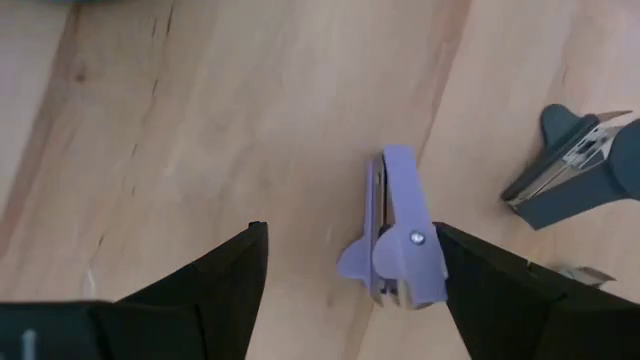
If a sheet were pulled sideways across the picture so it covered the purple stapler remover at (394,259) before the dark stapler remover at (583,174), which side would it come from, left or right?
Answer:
left
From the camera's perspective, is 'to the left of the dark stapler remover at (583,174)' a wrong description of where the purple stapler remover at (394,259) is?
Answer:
no
